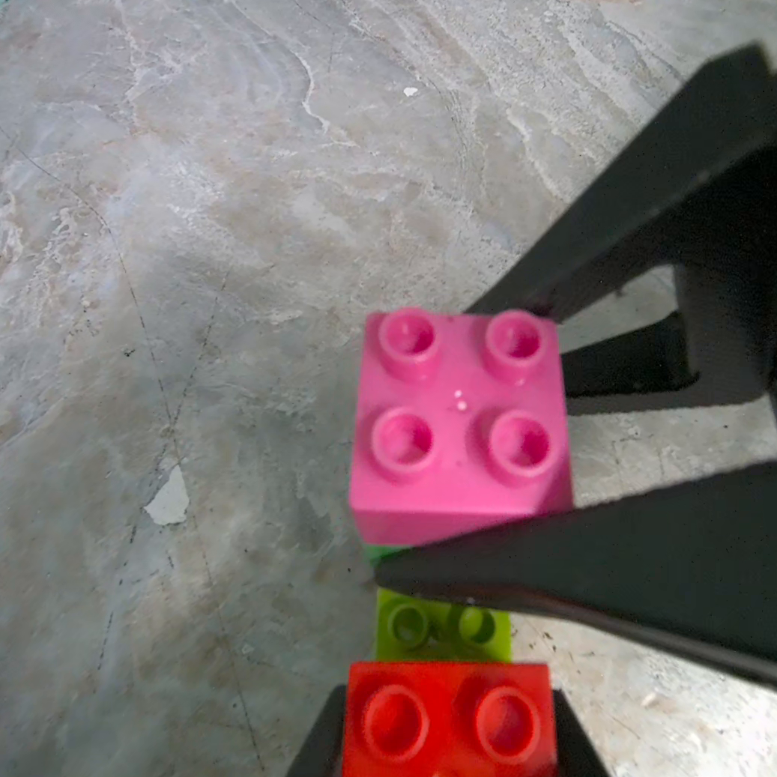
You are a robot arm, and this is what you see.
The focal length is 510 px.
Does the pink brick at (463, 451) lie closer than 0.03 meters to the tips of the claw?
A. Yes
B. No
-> B. No
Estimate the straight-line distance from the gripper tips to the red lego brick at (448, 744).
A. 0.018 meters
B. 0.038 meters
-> A. 0.018 meters
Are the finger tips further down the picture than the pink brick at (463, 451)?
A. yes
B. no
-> A. yes
